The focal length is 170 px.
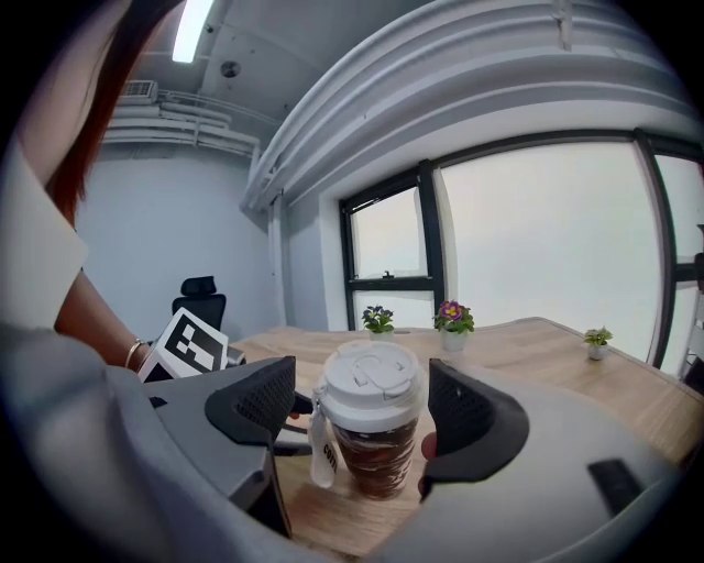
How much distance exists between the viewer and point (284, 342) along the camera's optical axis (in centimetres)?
65.8

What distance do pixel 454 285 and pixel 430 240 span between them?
14.06 inches

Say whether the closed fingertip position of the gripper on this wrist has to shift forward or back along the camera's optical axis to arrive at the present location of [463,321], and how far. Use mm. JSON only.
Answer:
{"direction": "forward", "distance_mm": 318}

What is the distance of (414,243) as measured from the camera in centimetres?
124.8

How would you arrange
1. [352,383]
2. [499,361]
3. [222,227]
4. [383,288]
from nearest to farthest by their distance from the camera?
[352,383], [499,361], [383,288], [222,227]

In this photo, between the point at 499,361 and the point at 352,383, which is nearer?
the point at 352,383

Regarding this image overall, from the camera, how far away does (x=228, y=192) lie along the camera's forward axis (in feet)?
5.473

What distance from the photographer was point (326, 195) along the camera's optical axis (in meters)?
1.506

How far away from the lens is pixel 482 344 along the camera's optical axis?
454 mm

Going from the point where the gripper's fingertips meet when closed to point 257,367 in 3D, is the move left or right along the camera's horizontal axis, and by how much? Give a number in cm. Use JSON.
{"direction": "left", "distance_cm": 3.9}

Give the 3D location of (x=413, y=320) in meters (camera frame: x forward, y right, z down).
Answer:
(1.295, 0.438, 0.326)

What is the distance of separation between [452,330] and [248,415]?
20.27 inches

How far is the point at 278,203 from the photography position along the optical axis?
1.787 meters

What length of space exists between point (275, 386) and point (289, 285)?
208.9 centimetres

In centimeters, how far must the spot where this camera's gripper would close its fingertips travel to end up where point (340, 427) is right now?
5.0

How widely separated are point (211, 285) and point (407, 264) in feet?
5.642

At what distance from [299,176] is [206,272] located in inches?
59.19

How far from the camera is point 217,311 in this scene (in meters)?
1.156

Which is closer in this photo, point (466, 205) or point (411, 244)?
point (466, 205)

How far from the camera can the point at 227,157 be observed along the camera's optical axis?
158.0 cm

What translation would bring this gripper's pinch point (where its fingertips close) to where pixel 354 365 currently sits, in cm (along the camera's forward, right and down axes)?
(1.5, 0.3, 1.4)

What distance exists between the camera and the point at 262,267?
6.569 ft

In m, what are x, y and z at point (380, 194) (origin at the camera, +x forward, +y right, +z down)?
(1.348, 0.181, -0.757)

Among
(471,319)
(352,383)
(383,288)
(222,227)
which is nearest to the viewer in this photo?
(352,383)

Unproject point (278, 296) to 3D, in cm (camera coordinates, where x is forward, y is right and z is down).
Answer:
(182.4, -94.2, 18.6)

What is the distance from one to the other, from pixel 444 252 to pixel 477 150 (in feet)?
2.469

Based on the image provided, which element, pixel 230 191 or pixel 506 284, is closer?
pixel 506 284
